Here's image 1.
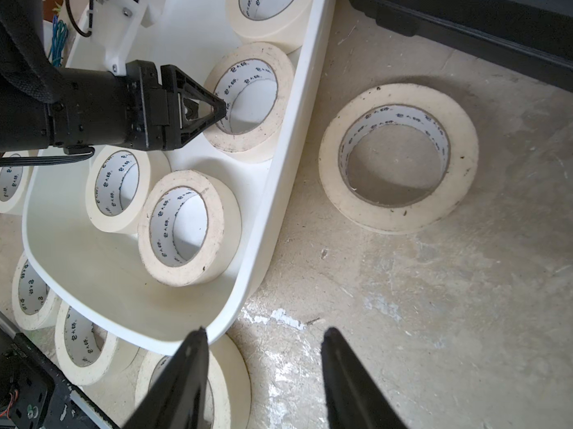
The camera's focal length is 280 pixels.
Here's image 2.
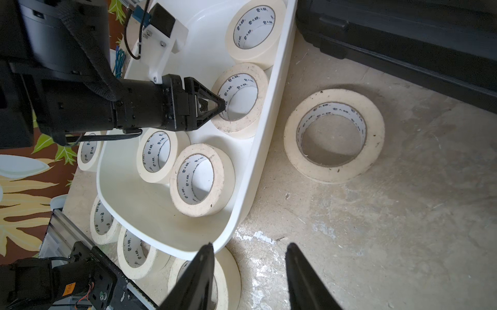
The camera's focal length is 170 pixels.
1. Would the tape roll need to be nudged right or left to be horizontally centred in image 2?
left
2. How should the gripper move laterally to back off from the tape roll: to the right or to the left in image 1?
left
